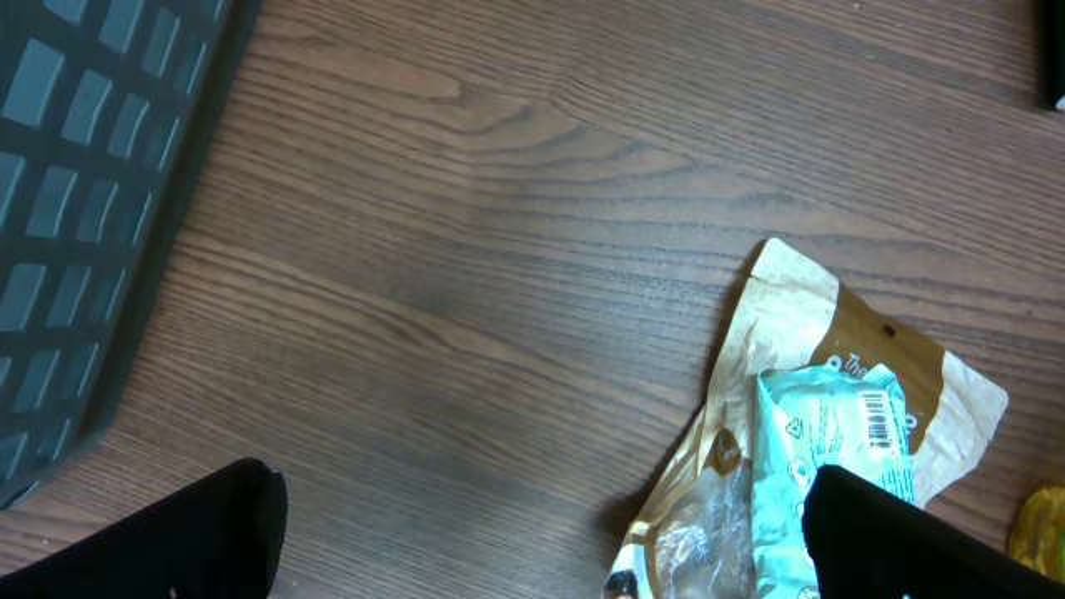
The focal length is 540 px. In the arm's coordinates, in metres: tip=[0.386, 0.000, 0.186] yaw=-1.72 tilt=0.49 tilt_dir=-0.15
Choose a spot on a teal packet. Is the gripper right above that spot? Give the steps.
Teal packet: pixel (829, 415)
Going straight down, the gripper lands at: (530, 376)
Gap right in the image ≈ 0.133 m
Gap up in the image ≈ -0.010 m
Image right, in the arm's axes = (cos(yaw), sin(yaw)) = (cos(-1.72), sin(-1.72)) = (-0.149, -0.989)
Image up, in the arm's axes = (-sin(yaw), cos(yaw)) = (0.989, -0.149)
Move = gap right · image right + gap up · image up = 0.133 · (-0.149, -0.989) + (-0.010) · (0.989, -0.149) = (-0.030, -0.130) m
Goal = tip + move = (0.386, 0.000) + (-0.030, -0.130) = (0.356, -0.130) m
Length of the move = √((-0.030)² + (-0.130)²) = 0.133 m
Lined up (within 0.02 m)? 0.133 ≥ 0.02, so no
